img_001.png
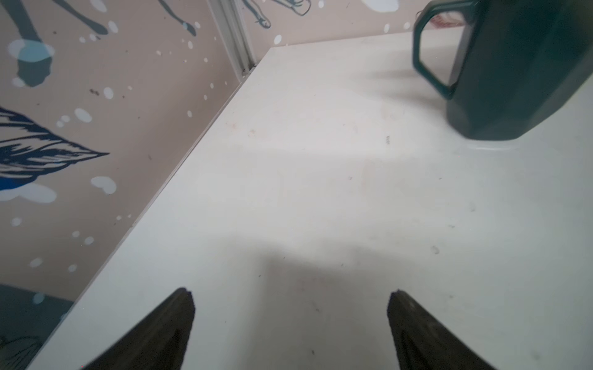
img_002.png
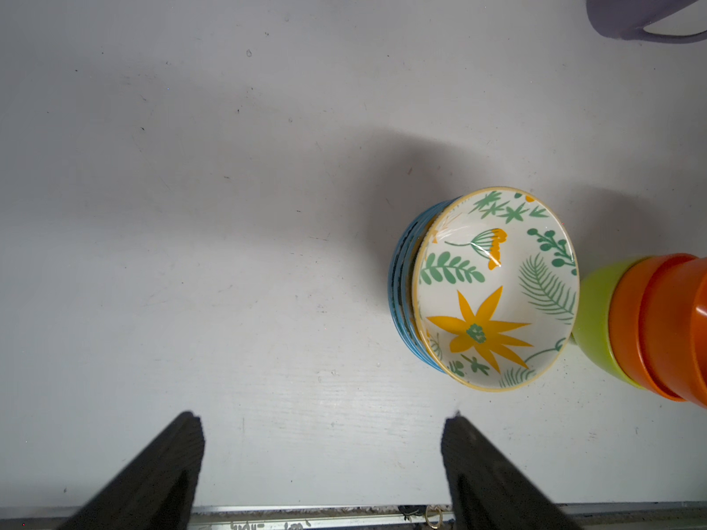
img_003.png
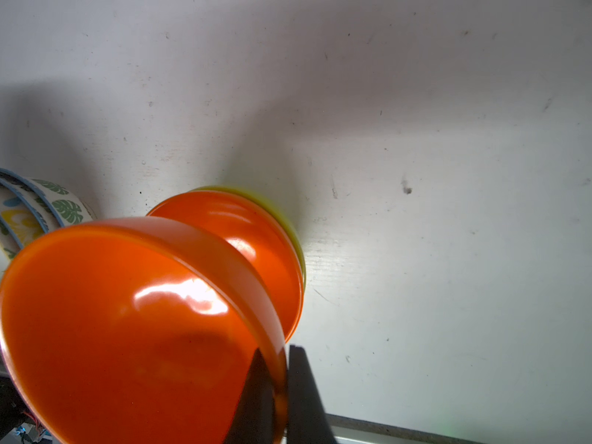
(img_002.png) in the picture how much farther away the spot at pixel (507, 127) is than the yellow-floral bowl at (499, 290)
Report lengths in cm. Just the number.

6.9

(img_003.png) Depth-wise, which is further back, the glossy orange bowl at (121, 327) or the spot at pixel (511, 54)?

spot at pixel (511, 54)

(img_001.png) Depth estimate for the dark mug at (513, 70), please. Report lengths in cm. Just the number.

13.9

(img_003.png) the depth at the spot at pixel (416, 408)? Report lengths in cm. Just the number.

25.5

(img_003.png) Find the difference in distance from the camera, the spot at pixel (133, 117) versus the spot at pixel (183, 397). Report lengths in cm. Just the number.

8.7

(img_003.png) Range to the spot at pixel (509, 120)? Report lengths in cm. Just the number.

17.4

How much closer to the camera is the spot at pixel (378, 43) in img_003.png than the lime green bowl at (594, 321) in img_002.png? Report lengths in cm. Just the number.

11.9

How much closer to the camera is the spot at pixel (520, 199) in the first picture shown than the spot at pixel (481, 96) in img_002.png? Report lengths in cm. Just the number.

15.6

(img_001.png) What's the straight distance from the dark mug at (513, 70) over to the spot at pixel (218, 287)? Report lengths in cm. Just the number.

25.3

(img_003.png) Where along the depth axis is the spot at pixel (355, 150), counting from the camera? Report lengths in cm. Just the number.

19.0

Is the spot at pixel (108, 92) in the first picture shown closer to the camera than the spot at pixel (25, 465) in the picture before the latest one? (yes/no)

no

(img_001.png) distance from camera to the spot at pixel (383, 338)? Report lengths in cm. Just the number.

12.2

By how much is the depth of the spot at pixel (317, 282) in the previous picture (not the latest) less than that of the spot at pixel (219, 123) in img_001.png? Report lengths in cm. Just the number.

5.7

